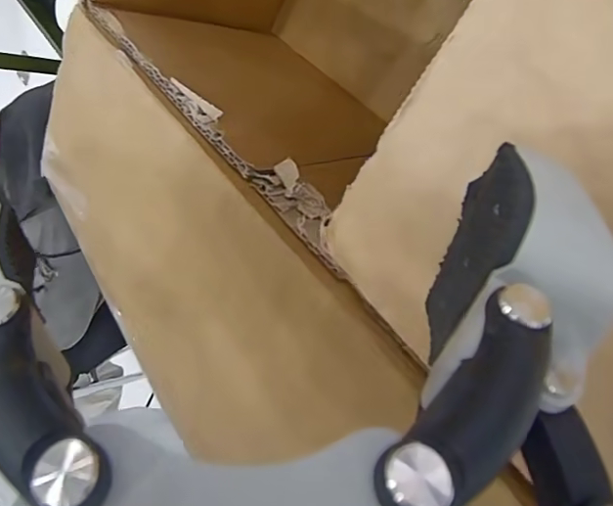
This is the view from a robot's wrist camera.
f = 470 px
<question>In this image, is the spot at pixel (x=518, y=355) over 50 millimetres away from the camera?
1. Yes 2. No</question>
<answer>1</answer>
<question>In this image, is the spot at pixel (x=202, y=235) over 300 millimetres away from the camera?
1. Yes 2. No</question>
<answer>2</answer>
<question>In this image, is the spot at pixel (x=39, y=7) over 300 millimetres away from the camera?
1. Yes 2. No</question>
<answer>1</answer>
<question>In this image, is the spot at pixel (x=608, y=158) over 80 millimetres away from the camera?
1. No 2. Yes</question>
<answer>2</answer>
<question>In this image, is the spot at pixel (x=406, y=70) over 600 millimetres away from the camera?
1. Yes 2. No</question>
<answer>2</answer>
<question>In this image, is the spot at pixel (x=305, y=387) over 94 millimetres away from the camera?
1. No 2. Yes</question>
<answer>2</answer>
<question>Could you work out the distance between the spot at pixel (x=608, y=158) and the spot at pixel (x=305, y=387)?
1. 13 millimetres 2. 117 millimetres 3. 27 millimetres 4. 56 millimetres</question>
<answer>2</answer>
